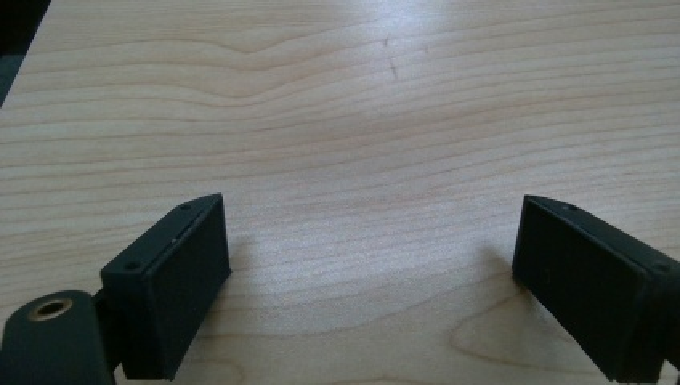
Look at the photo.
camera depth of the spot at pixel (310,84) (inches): 5.3
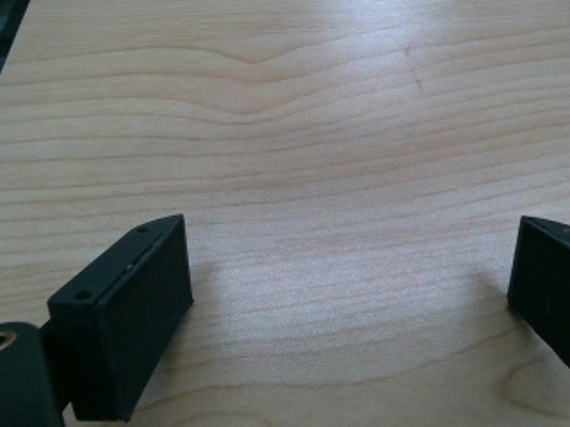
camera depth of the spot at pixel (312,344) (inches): 3.8
